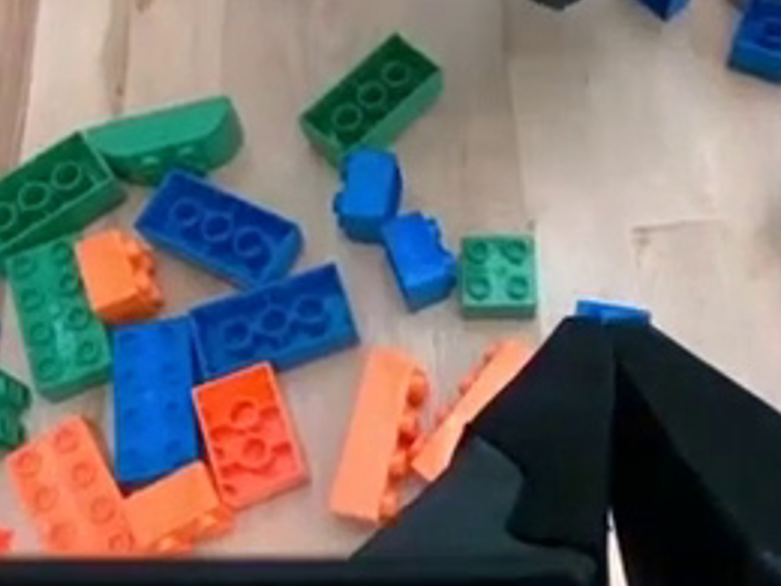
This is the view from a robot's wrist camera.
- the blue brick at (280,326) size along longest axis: 6 cm
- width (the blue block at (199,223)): 3 cm
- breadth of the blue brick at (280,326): 4 cm
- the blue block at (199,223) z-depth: 42 cm
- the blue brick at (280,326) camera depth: 41 cm
